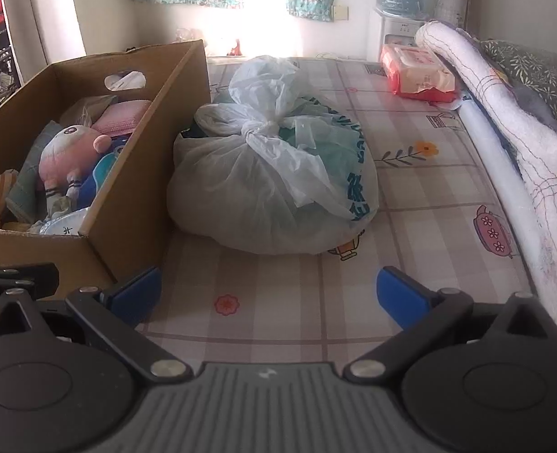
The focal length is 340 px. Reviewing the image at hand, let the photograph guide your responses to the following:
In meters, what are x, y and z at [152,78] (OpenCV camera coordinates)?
(-0.211, -0.245, 0.500)

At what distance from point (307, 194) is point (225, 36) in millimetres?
1812

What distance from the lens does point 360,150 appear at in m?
0.346

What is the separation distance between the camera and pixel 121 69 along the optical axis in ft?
1.607

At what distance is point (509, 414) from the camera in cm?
4.2

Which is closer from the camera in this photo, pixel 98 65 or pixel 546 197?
pixel 546 197

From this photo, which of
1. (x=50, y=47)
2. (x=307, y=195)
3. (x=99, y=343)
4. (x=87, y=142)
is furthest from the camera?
(x=50, y=47)

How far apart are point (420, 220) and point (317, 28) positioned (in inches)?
67.43

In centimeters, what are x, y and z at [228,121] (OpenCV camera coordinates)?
(-5.1, -10.8, 33.4)

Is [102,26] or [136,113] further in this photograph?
[102,26]

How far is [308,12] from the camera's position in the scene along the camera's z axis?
5.232ft

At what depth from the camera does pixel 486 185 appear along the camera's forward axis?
1.319 ft

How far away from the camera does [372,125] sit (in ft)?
1.622

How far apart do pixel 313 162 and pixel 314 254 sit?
0.089 meters

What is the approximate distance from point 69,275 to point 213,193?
14.6 cm

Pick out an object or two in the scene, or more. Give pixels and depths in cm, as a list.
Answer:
- patterned mat (421, 195): 39.3 cm
- red-wrapped tissue pack (416, 72): 51.7 cm
- whole knotted plastic bag (271, 168): 29.7 cm
- rolled white quilt (534, 168): 33.1 cm

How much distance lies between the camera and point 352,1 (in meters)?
1.545

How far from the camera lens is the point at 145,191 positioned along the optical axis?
0.958ft
